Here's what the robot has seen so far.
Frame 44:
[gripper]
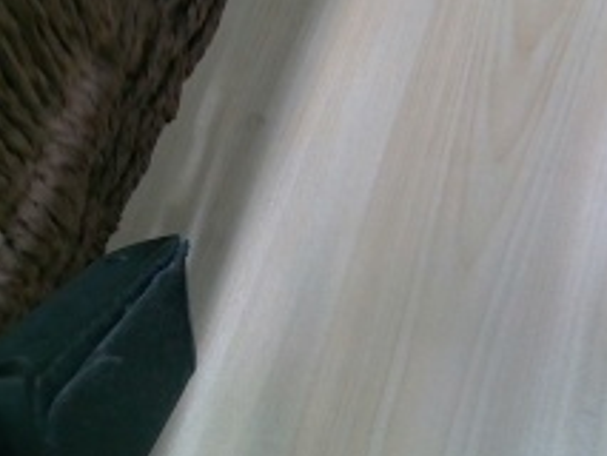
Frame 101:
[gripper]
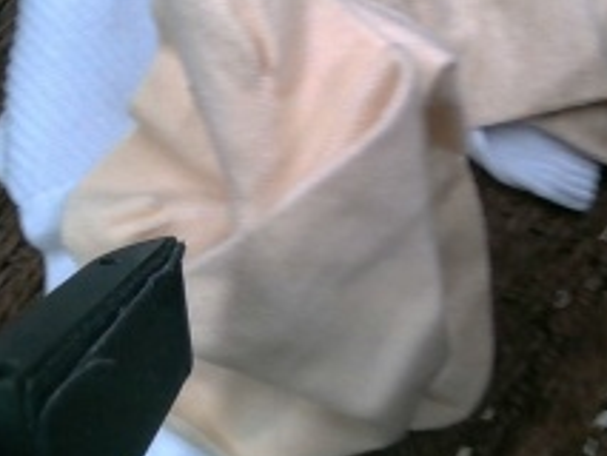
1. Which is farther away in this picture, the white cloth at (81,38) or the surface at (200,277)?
white cloth at (81,38)
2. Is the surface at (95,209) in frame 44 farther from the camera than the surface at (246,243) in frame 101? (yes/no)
yes
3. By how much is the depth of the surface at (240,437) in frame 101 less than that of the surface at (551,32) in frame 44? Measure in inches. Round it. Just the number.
2
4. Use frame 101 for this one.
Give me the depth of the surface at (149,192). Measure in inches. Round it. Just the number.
7
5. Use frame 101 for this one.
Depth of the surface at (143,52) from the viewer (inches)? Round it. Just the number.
7
